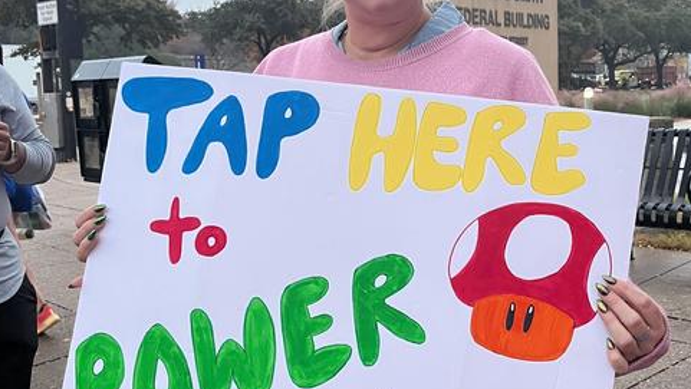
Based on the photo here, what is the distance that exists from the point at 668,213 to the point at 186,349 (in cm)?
544

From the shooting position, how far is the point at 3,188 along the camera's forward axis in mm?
2430

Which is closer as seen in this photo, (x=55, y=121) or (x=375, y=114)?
(x=375, y=114)

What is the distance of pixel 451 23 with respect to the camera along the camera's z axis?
1.70 metres

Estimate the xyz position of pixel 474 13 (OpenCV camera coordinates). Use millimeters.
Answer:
(1773, -2482, 10899)

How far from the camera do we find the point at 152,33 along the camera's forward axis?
1563 inches

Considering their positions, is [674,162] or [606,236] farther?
[674,162]

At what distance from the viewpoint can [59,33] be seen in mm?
14982

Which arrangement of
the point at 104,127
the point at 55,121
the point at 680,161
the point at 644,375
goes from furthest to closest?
the point at 55,121 → the point at 104,127 → the point at 680,161 → the point at 644,375

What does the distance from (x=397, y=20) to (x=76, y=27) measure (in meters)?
14.8

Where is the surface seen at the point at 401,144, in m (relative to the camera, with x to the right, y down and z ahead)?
(0.11, -0.10, 1.57)

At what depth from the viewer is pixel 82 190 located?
1168cm

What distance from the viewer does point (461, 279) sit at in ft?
4.88

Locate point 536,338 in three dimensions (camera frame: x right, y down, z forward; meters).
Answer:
(0.34, 0.26, 1.44)

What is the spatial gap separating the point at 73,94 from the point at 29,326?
7.15m

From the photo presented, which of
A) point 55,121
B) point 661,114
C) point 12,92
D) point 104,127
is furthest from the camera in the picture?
point 661,114

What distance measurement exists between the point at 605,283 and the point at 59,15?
48.9 ft

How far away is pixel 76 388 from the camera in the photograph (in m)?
1.62

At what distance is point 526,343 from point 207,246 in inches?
25.2

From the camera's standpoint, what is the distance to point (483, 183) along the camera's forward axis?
151 cm

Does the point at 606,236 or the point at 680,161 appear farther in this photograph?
the point at 680,161

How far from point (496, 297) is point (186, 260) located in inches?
24.0

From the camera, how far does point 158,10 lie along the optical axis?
130 ft
